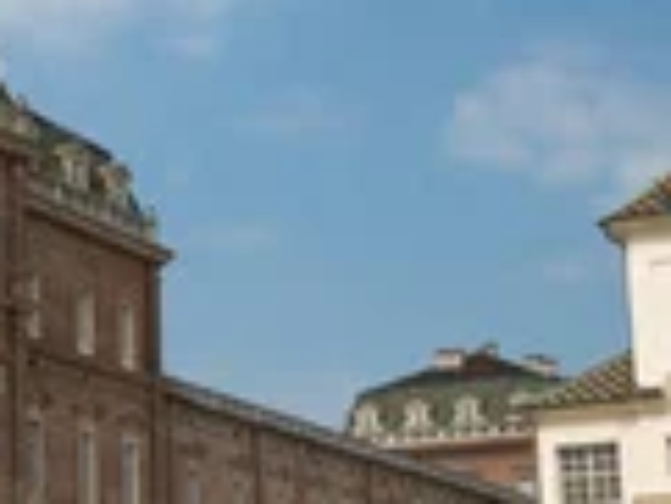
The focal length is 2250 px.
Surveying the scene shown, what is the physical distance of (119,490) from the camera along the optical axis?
6508cm

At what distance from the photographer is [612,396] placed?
1531 inches

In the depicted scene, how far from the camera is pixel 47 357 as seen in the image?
200 ft

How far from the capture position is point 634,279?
3964 centimetres

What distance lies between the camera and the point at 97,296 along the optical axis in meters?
65.9

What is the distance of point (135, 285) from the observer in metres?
68.5

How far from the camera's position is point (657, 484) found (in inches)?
1510

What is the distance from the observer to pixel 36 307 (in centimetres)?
6176

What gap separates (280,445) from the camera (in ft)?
257

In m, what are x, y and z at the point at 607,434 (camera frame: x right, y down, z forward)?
(4.72, 3.18, 39.01)
